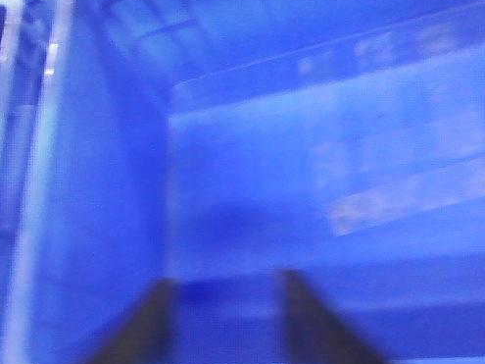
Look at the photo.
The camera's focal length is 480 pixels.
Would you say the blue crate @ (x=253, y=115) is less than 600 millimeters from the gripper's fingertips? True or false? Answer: True.
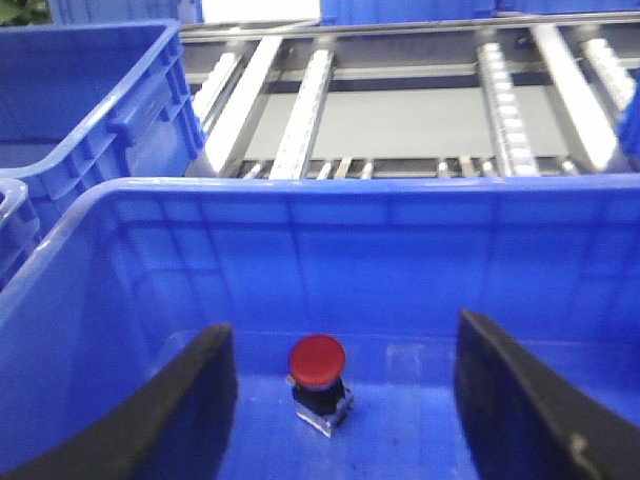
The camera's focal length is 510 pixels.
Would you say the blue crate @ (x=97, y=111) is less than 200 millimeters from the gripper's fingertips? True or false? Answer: False.
